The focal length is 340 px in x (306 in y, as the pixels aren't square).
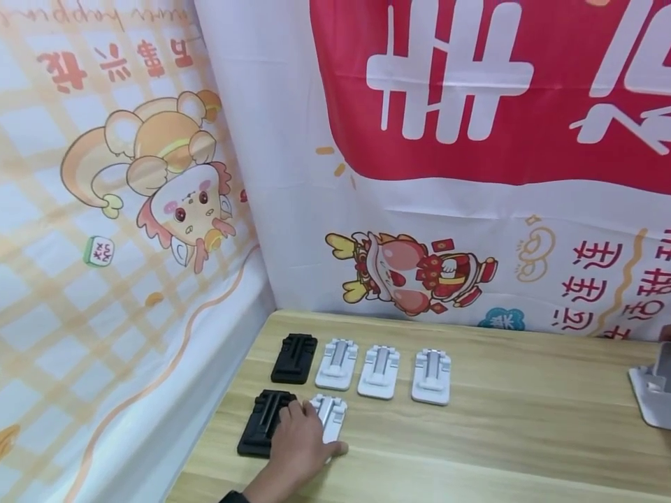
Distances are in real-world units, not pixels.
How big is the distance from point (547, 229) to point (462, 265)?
161mm

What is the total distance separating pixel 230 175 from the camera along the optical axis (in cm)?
67.8

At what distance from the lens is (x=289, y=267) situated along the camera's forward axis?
2.510 feet

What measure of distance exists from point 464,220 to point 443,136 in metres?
0.158

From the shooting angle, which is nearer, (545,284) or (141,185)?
(141,185)

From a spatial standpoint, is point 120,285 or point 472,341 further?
point 472,341

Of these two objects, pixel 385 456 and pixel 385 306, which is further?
pixel 385 306

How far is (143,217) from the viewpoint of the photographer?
506mm

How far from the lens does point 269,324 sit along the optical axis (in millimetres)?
785

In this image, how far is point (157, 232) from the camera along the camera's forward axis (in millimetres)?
525

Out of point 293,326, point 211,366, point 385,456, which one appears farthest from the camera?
point 293,326

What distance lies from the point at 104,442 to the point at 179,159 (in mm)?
453

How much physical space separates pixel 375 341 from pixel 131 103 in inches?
23.87

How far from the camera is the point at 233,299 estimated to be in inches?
28.04

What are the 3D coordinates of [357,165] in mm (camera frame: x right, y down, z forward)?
(37, -159, 555)

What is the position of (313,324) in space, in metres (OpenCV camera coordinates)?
(-0.050, 0.187, 0.781)

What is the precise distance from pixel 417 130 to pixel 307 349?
1.659 ft

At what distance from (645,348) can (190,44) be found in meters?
1.009

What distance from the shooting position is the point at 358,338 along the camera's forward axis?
72.8 centimetres

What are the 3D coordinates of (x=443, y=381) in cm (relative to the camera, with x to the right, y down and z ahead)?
(19.7, 26.4, 59.9)

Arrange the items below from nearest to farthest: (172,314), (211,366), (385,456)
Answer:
(385,456) → (172,314) → (211,366)

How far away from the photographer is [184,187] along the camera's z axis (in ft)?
1.882

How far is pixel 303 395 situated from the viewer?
2.064 feet
